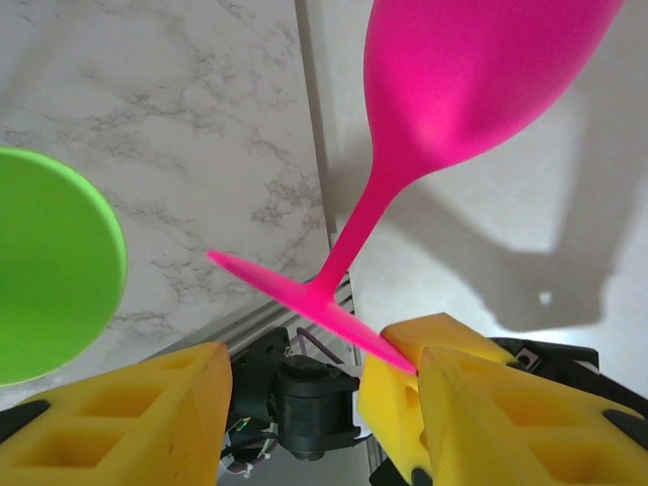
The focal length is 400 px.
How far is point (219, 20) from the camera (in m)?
0.46
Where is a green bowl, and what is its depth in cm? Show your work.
Position in the image: (62, 237)
Edges: (63, 164), (63, 363)
Size in pixels = 363 − 164 = 199 px
Real size ≈ 7.8 cm
Distance = focal length × real size / size in pixels = 400 × 7.8 / 199 = 15.7 cm
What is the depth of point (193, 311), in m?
0.42
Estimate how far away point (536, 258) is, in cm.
57.0
